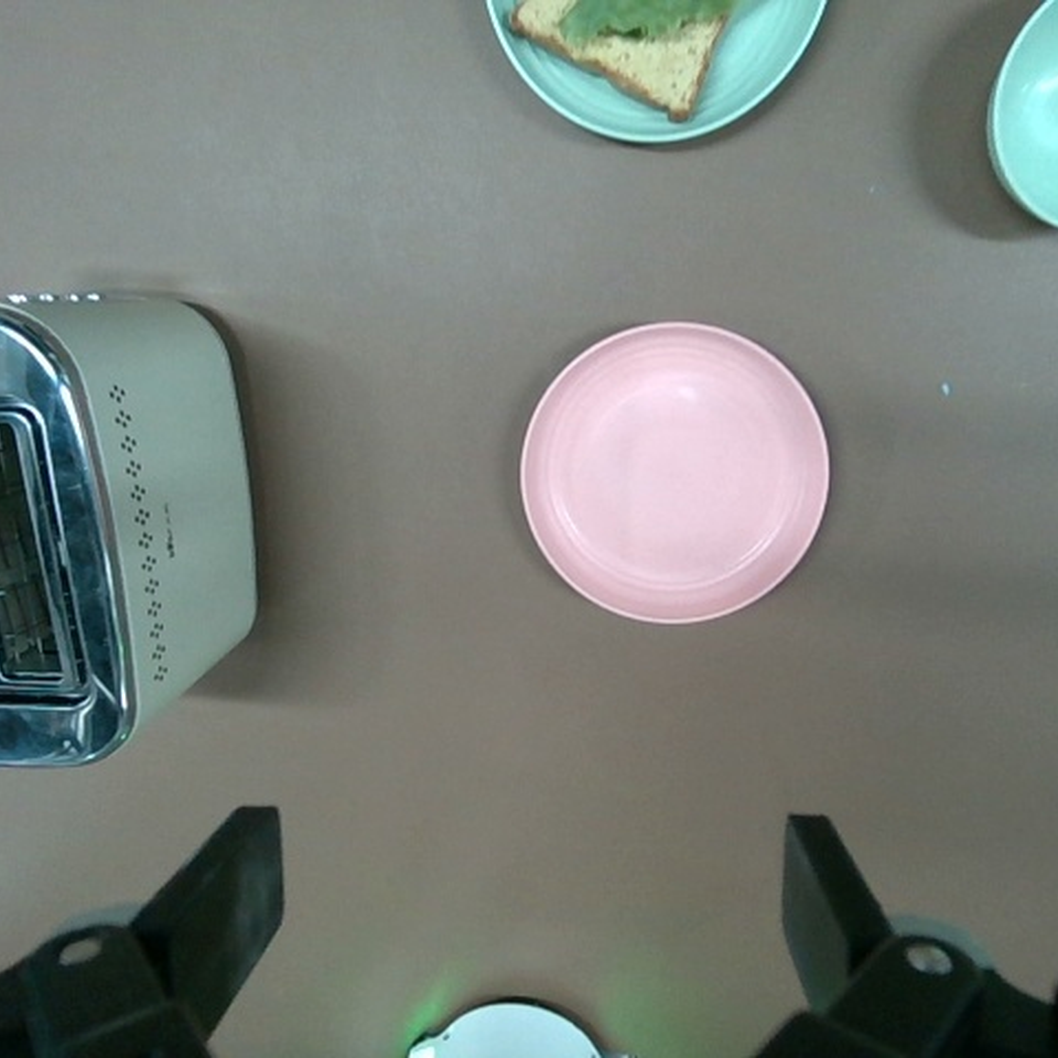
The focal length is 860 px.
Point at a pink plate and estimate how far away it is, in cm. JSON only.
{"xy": [677, 441], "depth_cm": 57.0}
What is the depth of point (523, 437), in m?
0.579
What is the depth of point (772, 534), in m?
0.577
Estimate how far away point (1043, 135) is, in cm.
49.1
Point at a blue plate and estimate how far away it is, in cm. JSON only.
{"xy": [765, 38], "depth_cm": 48.9}
